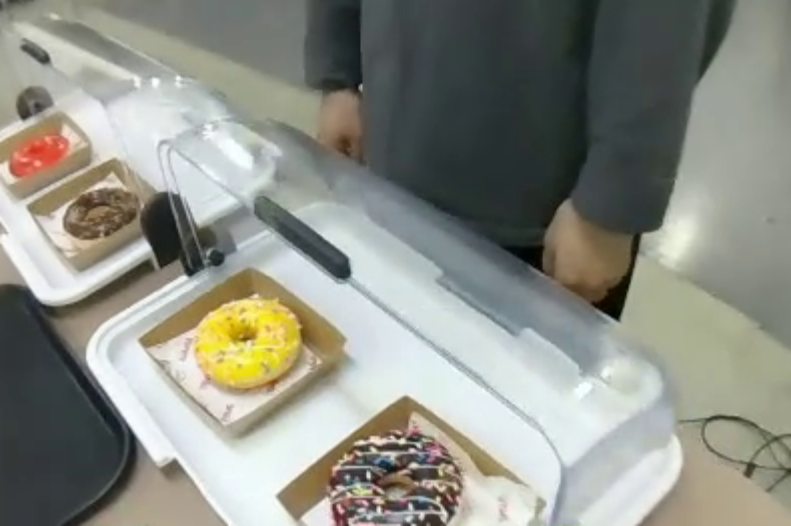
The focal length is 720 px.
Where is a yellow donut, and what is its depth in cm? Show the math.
Position in the image: (249, 339)
Edge pixels: (196, 356), (299, 331)
Size in the image = √((299 − 196)² + (356 − 331)²) = 106 px
Physical size ≈ 8.9 cm
Distance = focal length × physical size / size in the image = 720 × 8.9 / 106 = 60.5 cm
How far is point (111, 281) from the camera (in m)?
0.72
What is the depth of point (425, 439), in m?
0.50
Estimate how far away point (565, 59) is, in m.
0.60
